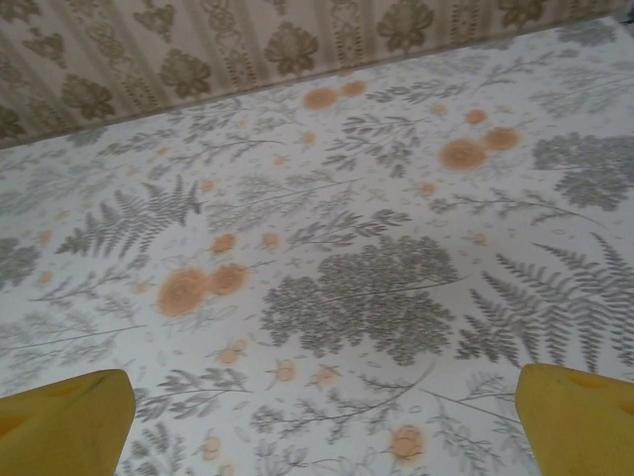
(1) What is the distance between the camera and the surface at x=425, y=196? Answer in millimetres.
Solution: roughly 341 mm
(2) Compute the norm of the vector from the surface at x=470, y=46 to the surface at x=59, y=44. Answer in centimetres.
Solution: roughly 49.0 cm
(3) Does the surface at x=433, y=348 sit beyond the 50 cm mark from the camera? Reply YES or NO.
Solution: NO
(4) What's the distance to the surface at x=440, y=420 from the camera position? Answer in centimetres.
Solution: roughly 24.1 cm
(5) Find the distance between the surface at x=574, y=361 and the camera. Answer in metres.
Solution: roughly 0.244 m
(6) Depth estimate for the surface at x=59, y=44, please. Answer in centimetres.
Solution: roughly 45.5 cm
